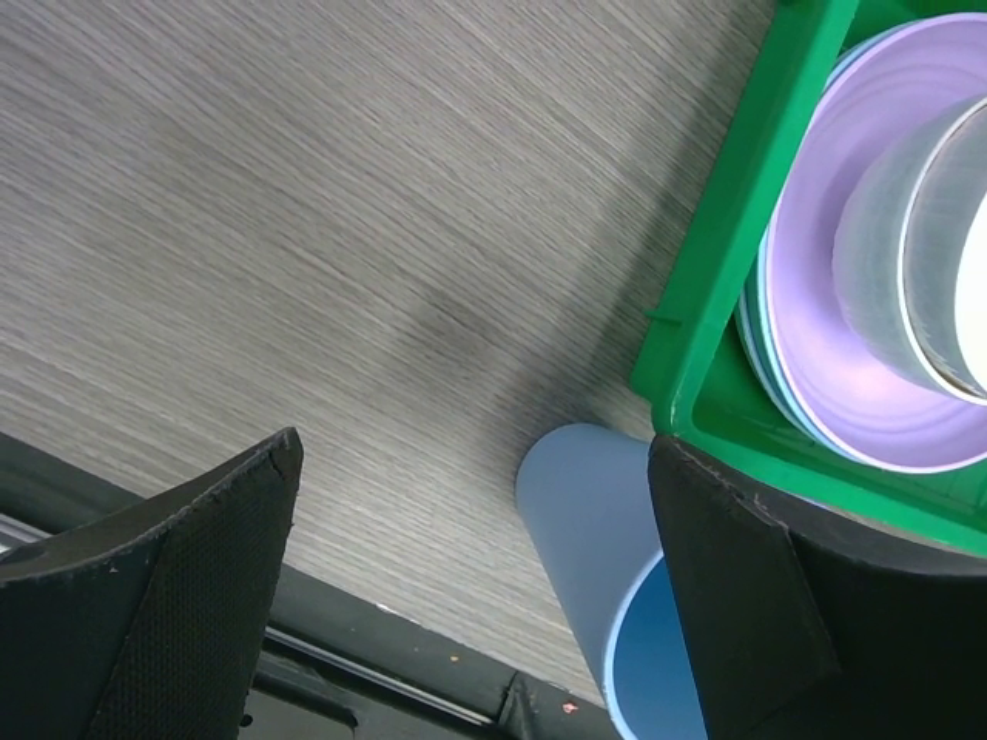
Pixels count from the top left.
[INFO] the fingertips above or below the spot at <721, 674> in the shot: above
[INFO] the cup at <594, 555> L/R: right
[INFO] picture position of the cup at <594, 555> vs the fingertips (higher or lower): lower
